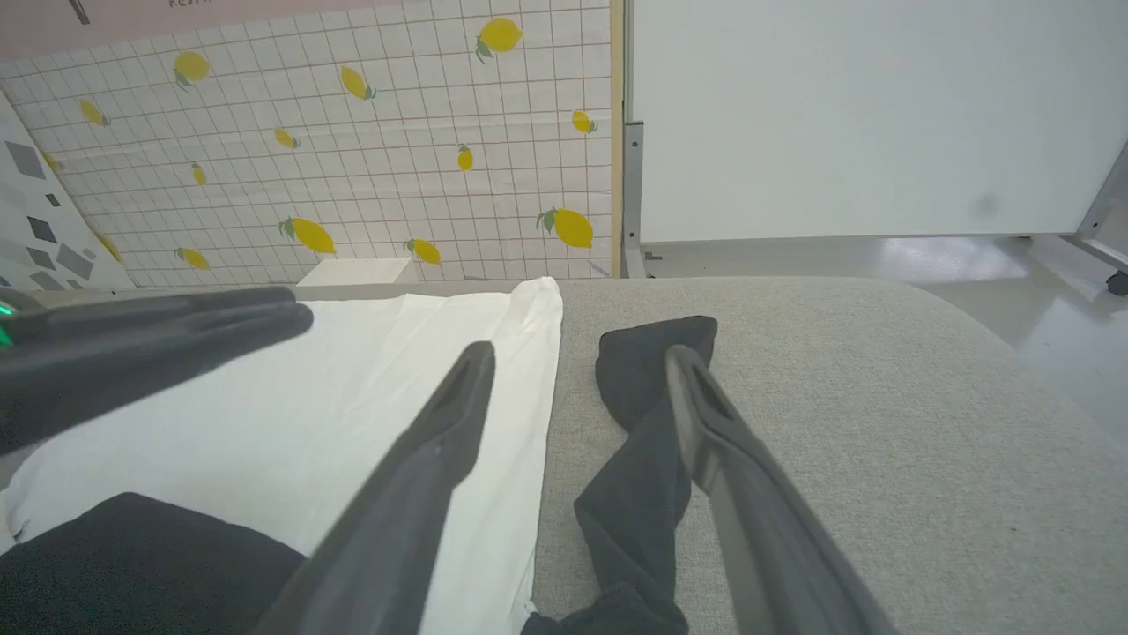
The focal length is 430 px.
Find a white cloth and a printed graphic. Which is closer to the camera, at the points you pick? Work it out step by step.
White cloth: pixel (256, 444), depth ~ 27.0 cm
Printed graphic: pixel (574, 227), depth ~ 86.3 cm
Comparison: 27.0 < 86.3
Closer to the camera: white cloth
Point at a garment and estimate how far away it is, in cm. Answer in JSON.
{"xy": [632, 391], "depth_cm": 27.4}
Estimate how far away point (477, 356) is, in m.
0.103
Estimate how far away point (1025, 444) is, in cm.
25.5
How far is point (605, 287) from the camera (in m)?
0.416
